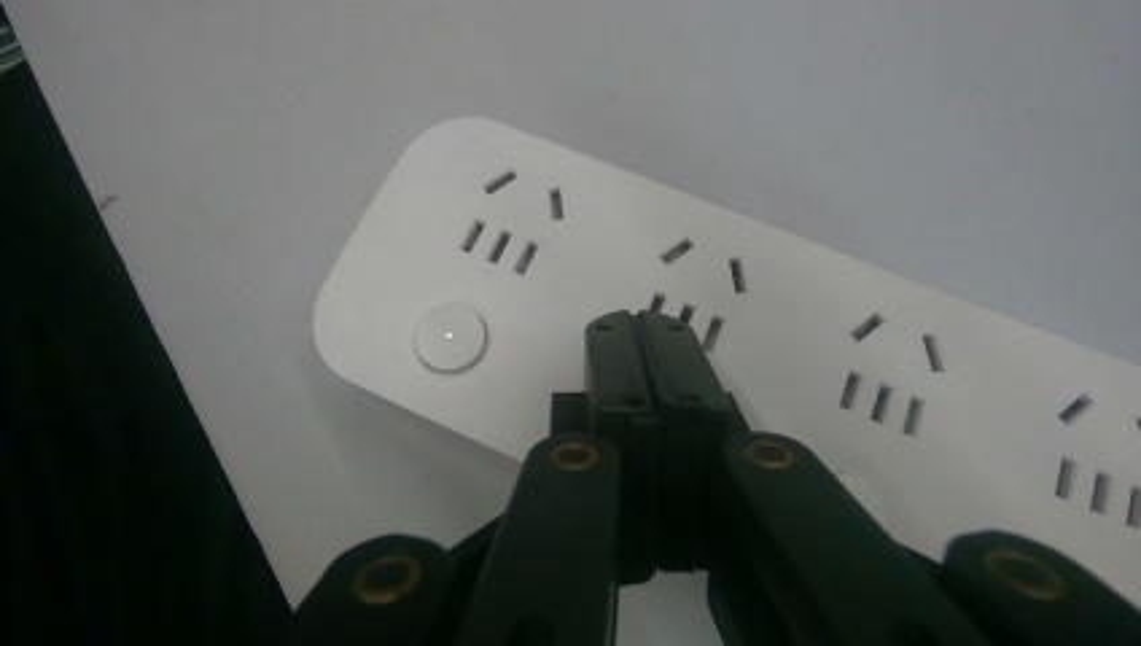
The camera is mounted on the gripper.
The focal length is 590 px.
If the strip and the round button at (448, 335) traded places in a tray, with the strip moving to where the round button at (448, 335) is, which way in the image would the strip move, right or left?
=> Left.
To slide the strip until it touches the round button at (448, 335), which way, right or left, must the strip be pushed as seen in the image?
=> Left.
